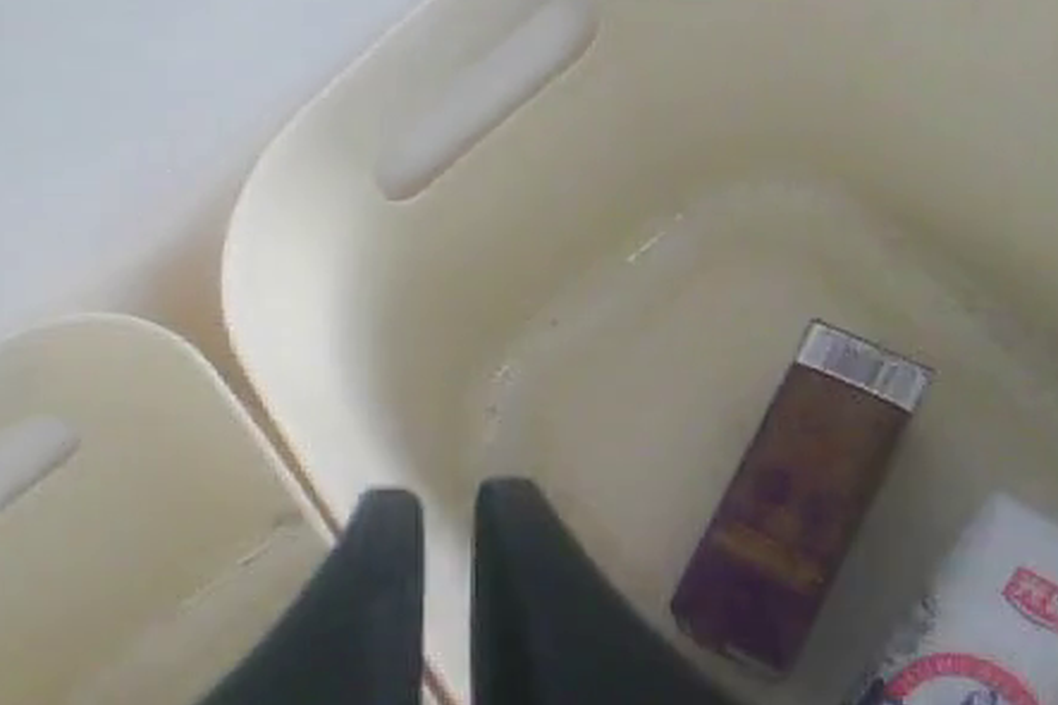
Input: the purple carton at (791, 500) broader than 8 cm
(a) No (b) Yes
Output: (a)
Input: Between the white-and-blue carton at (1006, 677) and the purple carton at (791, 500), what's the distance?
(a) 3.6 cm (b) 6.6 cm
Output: (b)
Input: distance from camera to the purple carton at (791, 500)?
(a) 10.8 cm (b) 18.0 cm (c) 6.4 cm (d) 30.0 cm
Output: (d)
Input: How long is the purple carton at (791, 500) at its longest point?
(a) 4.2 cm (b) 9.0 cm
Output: (b)
